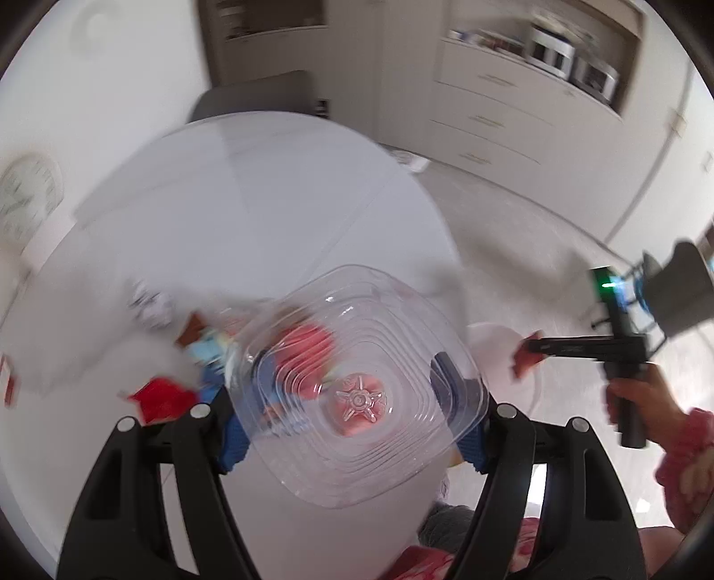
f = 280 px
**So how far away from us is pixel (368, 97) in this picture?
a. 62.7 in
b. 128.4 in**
a

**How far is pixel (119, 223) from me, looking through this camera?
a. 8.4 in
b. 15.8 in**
b

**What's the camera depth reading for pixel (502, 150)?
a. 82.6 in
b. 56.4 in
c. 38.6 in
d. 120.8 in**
b

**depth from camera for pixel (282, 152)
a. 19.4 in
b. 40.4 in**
a

